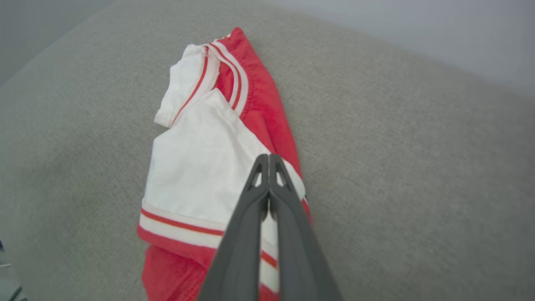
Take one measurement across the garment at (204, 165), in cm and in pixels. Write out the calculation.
Physical size ≈ 12.4 cm
Edge pixels: (147, 178), (294, 146)
Size in pixels = sqrt((294 - 147)^2 + (178 - 146)^2) = 150 px
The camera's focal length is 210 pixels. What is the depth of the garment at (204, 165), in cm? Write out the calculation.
Distance from the camera = focal length * physical size / size in pixels = 210 * 12.4 / 150 = 17.4 cm
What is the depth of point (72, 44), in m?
0.346
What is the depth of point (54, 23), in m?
0.601
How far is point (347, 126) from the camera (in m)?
0.202
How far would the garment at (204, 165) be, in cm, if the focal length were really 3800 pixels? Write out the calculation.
Distance from the camera = focal length * physical size / size in pixels = 3800 * 12.4 / 150 = 314.1 cm
